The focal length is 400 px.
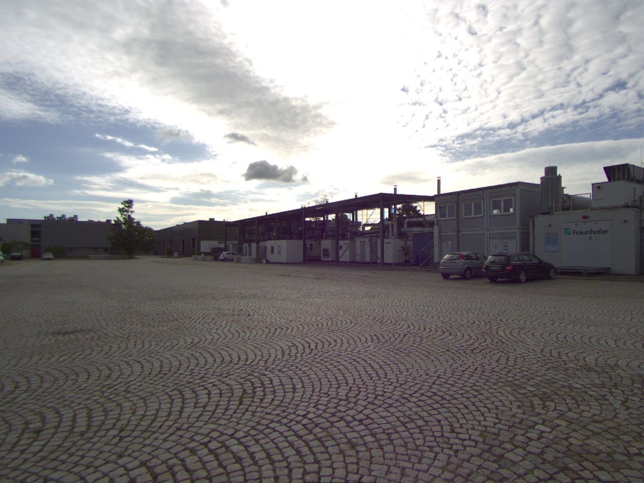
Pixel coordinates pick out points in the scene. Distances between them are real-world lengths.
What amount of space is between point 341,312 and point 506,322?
3224 mm

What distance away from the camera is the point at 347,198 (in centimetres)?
4330

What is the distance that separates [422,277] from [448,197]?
36.7 feet

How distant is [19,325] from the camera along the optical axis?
771cm

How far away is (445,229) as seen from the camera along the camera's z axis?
30968 mm

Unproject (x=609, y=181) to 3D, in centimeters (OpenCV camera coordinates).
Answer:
(1606, -323, 2123)

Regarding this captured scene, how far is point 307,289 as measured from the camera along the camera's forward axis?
14.1 meters

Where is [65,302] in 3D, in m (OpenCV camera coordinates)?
(-6.63, 1.53, 10.67)

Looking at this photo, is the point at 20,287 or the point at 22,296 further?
the point at 20,287

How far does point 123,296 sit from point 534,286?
1517 centimetres

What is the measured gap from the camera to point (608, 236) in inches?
835

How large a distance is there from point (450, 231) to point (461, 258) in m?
9.59

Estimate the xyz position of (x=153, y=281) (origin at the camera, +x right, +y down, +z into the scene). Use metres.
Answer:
(-7.52, 1.73, 18.28)

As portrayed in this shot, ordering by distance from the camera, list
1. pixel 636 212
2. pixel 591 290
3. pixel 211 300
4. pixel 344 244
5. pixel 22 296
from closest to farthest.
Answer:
pixel 211 300 → pixel 22 296 → pixel 591 290 → pixel 636 212 → pixel 344 244

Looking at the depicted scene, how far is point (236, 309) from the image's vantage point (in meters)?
8.96

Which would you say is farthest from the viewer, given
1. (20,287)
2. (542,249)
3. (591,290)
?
(542,249)

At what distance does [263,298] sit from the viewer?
36.4ft

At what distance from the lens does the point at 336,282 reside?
1771 cm

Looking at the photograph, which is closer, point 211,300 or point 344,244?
point 211,300

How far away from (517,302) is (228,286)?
1028cm

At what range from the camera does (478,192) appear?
93.1 feet

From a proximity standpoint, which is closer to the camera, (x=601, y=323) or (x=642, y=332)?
(x=642, y=332)

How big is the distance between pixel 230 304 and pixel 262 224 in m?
58.4
